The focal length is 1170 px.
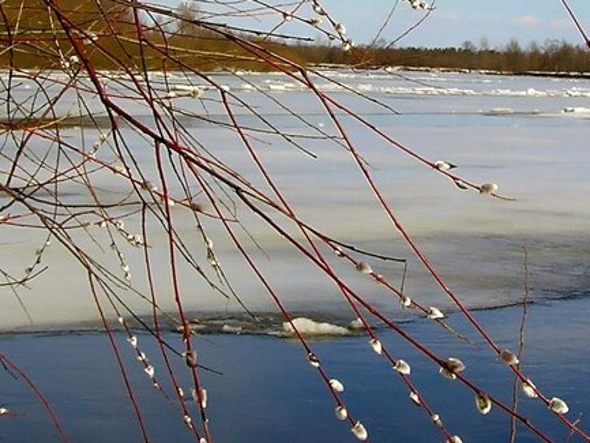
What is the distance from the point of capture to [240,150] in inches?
657

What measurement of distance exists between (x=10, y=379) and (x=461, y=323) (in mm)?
2999

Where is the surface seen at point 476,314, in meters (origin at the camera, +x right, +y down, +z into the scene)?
(1.28, 0.65, 8.24)

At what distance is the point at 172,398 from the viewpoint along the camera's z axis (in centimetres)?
599

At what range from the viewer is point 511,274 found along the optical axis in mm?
9846

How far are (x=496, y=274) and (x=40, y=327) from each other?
148 inches

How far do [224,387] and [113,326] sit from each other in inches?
56.3

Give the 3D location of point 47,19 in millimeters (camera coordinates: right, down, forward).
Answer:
(-445, -365, 2143)

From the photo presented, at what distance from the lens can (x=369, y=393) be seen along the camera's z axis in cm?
690

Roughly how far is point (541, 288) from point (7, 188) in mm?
8199

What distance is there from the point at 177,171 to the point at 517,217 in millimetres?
11463

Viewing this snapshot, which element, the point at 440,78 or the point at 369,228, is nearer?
the point at 369,228

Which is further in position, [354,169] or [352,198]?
[354,169]

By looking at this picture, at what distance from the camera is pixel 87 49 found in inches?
74.8

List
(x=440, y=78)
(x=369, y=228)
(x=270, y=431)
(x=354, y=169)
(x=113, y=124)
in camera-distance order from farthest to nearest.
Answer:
(x=440, y=78) > (x=354, y=169) > (x=369, y=228) > (x=270, y=431) > (x=113, y=124)

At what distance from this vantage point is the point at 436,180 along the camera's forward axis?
14.9 metres

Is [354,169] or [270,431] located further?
[354,169]

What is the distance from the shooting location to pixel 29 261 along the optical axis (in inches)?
398

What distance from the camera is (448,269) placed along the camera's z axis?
386 inches

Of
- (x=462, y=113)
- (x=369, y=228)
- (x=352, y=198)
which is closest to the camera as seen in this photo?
(x=369, y=228)

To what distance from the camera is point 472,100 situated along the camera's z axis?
120ft

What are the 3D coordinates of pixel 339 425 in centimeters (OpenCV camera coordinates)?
(25, 113, 653)

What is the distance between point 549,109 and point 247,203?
3184 centimetres
